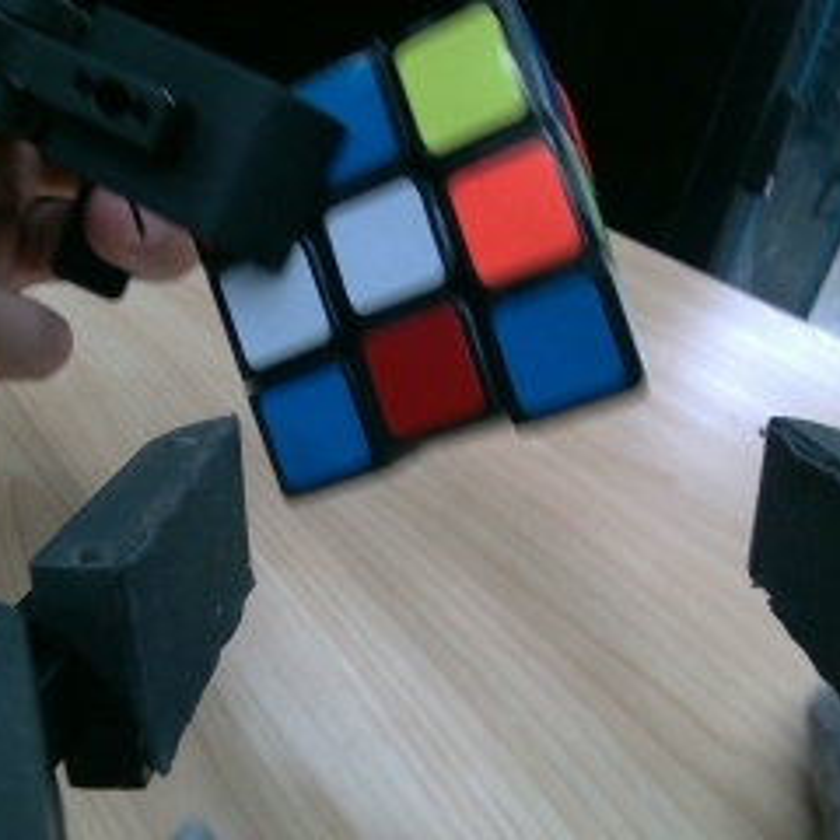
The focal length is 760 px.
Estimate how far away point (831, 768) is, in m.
0.195
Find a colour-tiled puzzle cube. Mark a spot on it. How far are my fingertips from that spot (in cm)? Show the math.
Where the fingertips would meet: pixel (499, 464), depth ~ 11.2 cm
Colour-tiled puzzle cube: pixel (432, 323), depth ~ 11.5 cm
Forward = object depth - fingertip depth = 11.5 - 11.2 = 0.3 cm
Right of the fingertips ~ -1.0 cm
Down from the fingertips ~ -2.1 cm
Straight-line distance = sqrt(forward**2 + right**2 + down**2) = sqrt(0.3**2 + (-1.0)**2 + (-2.1)**2) = 2.3 cm
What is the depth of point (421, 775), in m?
0.191
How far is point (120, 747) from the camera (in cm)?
6.9
